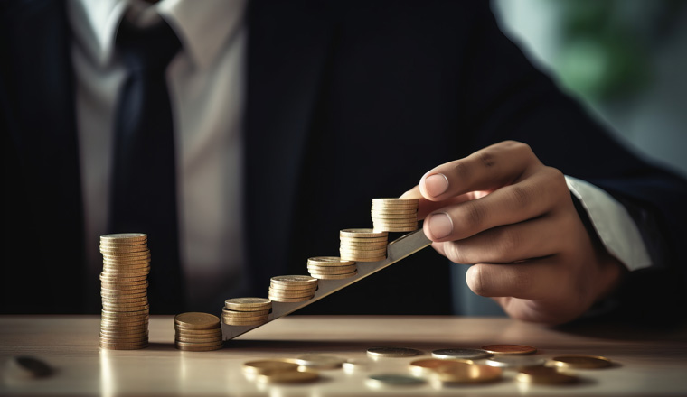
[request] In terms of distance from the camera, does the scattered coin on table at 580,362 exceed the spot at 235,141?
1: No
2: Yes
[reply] 1
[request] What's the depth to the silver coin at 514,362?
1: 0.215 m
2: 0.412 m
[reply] 2
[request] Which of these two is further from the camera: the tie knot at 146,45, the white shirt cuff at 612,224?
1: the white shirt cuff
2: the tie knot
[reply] 2
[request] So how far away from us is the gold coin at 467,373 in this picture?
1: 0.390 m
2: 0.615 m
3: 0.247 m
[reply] 1
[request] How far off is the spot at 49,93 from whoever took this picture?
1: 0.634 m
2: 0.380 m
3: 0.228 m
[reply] 1
